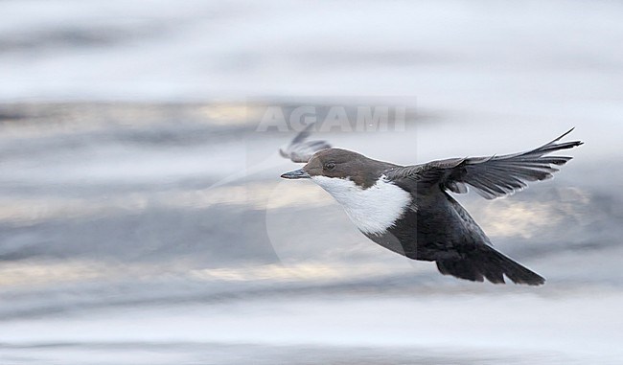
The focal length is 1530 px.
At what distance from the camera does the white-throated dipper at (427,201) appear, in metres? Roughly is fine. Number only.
0.92

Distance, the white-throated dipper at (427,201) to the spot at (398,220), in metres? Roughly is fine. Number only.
0.02

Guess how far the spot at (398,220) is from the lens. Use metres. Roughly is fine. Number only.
0.92

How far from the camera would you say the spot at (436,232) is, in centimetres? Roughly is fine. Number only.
93

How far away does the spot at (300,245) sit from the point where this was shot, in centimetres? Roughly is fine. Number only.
123

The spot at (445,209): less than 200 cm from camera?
Yes

